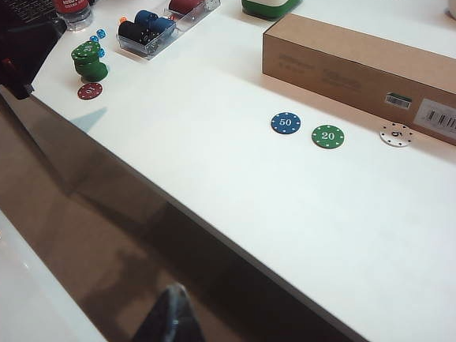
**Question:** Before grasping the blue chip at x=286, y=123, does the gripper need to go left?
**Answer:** no

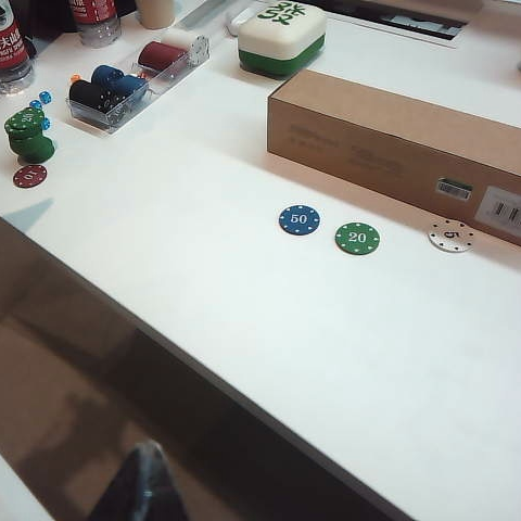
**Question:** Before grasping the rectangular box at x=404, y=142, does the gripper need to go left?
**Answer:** no

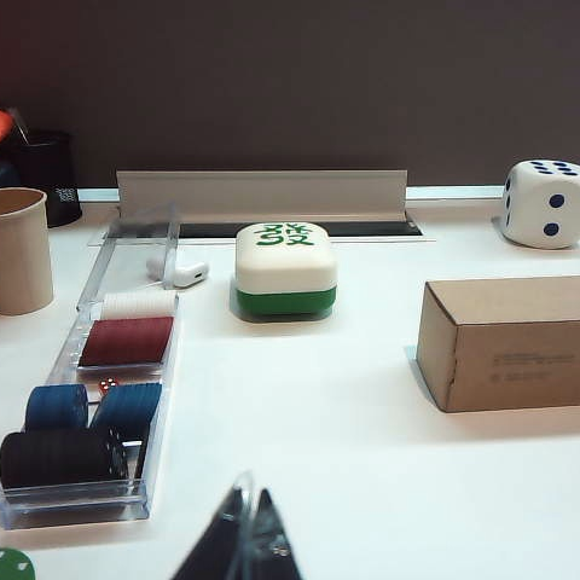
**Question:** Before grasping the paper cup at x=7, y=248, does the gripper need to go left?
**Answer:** yes

